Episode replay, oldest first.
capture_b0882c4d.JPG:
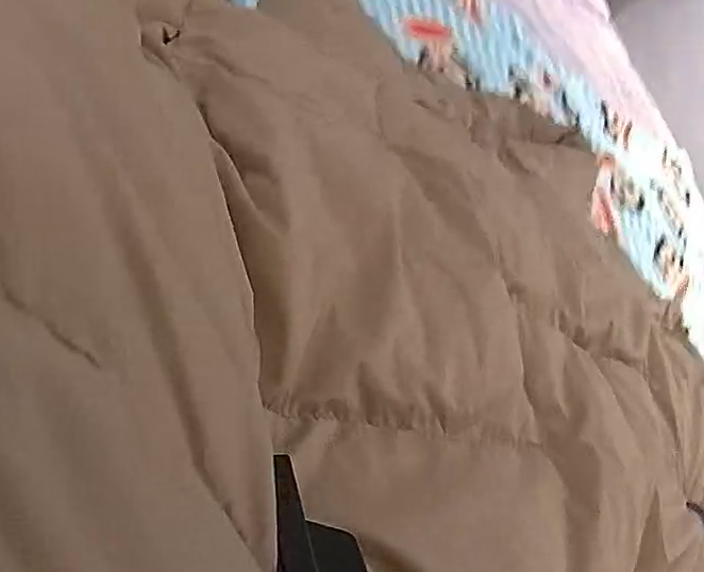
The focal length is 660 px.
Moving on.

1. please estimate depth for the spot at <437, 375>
19.3 centimeters.
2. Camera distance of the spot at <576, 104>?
67.3 centimeters.
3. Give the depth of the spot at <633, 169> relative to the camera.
70.2 centimeters.
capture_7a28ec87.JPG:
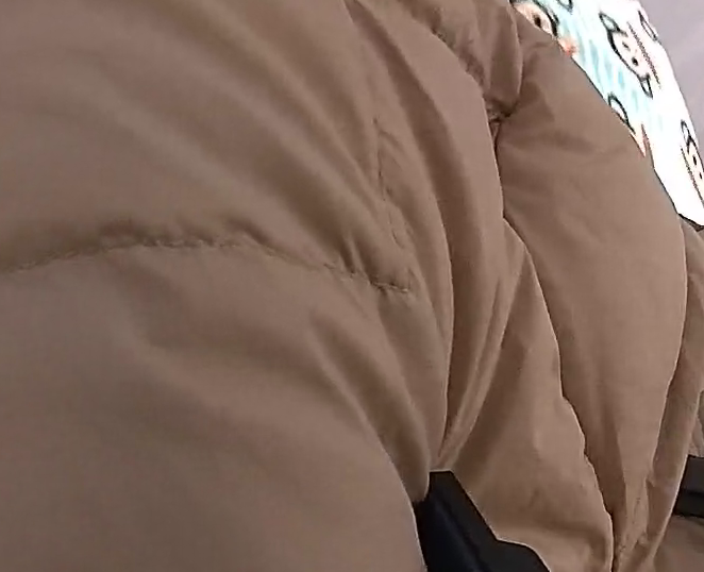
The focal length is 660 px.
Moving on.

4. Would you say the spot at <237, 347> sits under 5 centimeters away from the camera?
No.
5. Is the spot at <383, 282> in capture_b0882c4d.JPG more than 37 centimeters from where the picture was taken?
No.
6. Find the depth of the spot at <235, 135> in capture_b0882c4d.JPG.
17.5 centimeters.
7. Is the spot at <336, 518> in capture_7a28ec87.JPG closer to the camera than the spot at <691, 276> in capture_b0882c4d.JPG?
Yes.
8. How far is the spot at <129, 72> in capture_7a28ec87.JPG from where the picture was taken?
9.4 centimeters.
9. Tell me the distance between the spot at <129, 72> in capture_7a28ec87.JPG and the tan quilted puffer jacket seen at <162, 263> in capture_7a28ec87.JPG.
3.2 centimeters.
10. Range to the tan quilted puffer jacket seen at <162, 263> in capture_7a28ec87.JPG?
8.8 centimeters.
